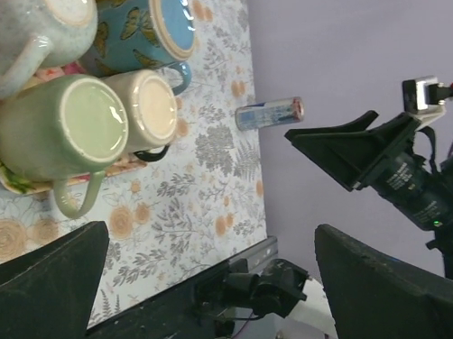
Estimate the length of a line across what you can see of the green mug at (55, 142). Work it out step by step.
True size ≈ 11.3 cm
Opposite edges: (26, 178), (104, 84)
Size in pixels = sqrt((104 - 26)^2 + (178 - 84)^2) = 122 px
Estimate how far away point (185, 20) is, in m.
0.384
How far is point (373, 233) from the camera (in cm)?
80.1
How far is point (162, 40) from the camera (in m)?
0.350
